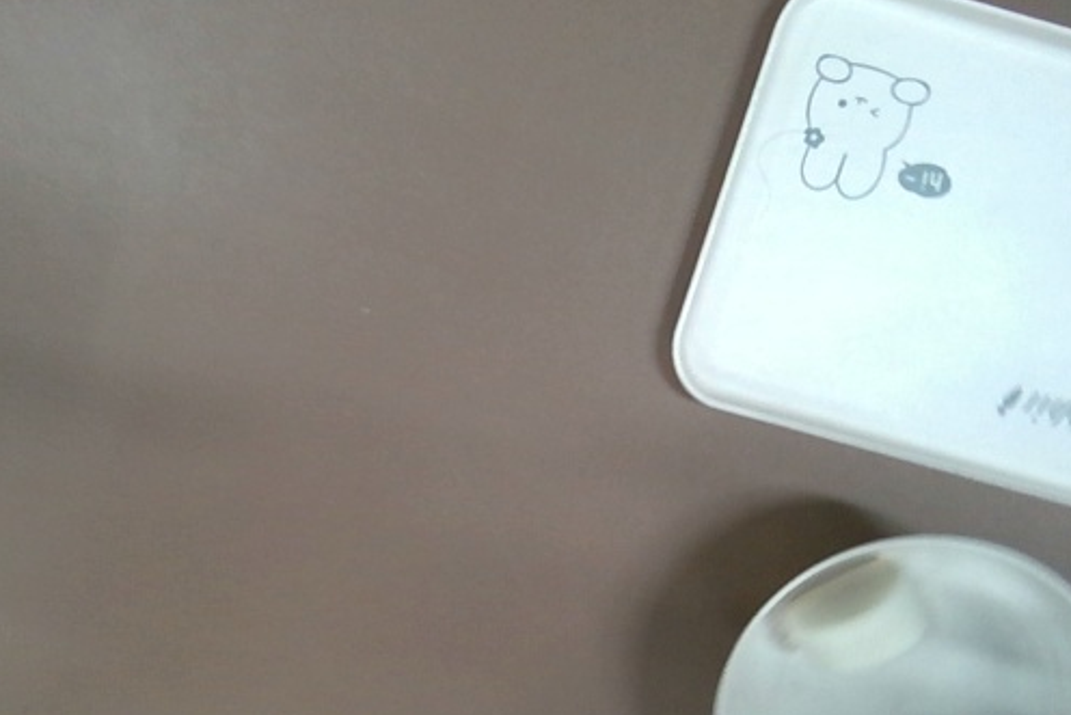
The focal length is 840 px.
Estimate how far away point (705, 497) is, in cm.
47.7
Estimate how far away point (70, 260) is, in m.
0.450
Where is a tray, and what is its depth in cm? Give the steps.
Location: (912, 279)
Edge pixels: (894, 454), (1016, 12)
Apparent span = √((1016 − 894)² + (454 − 12)²) = 459 px
True span ≈ 22.5 cm
Distance from the camera = focal length × true span / apparent span = 840 × 22.5 / 459 = 41.2 cm
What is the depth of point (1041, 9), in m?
0.412
